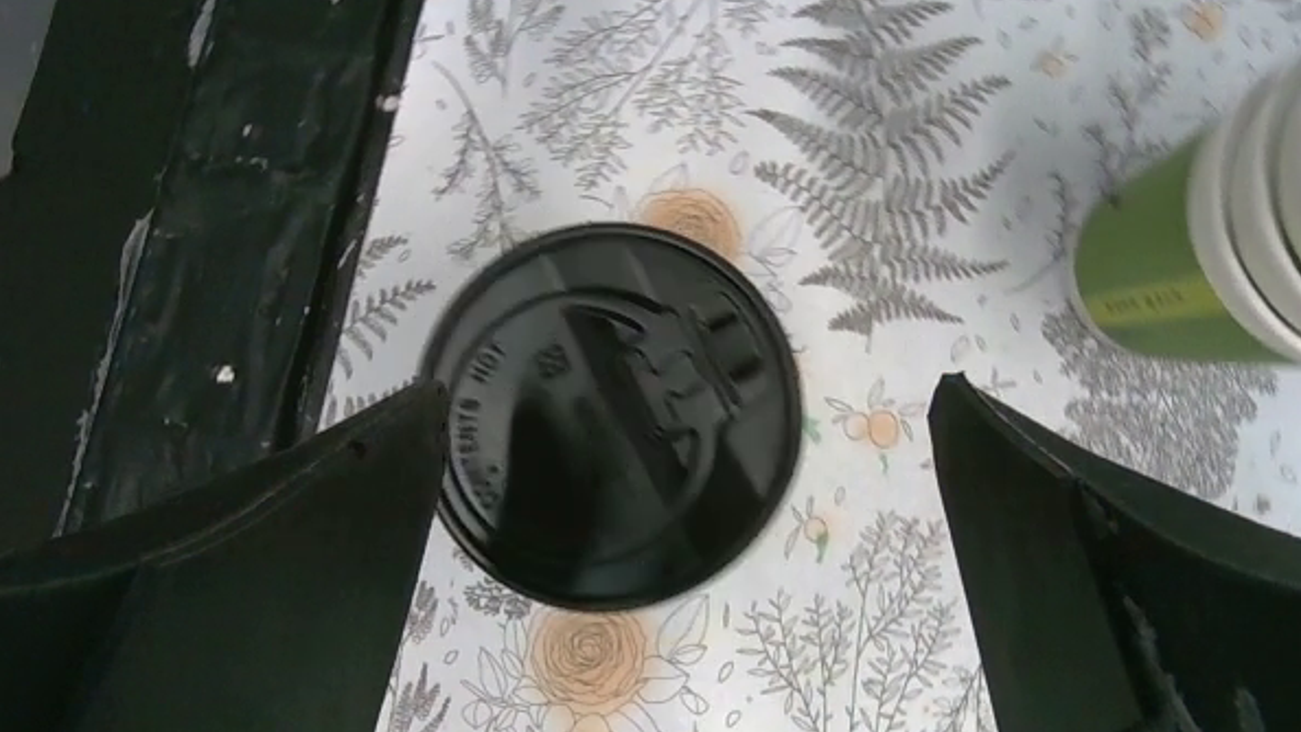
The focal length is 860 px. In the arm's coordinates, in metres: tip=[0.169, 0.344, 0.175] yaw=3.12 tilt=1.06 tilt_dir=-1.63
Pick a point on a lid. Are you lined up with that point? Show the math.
Lid: pixel (616, 369)
Where the gripper would land if lowered vertically: (680, 415)
Offset right in the picture ~ -0.014 m
Offset up in the picture ~ 0.011 m
Picture right, in the arm's axes = (cos(yaw), sin(yaw)) = (cos(3.12), sin(3.12)) = (-1.000, 0.022)
Picture up, in the arm's axes = (-sin(yaw), cos(yaw)) = (-0.022, -1.000)
Move = offset right * picture right + offset up * picture up = -0.014 * (-1.000, 0.022) + 0.011 * (-0.022, -1.000) = (0.014, -0.011) m
Target = tip + move = (0.169, 0.344) + (0.014, -0.011) = (0.183, 0.333) m
Distance to move = sqrt(0.014**2 + (-0.011)**2) = 0.018 m
Lined up (within 0.02 m)? 0.018 < 0.02, so yes
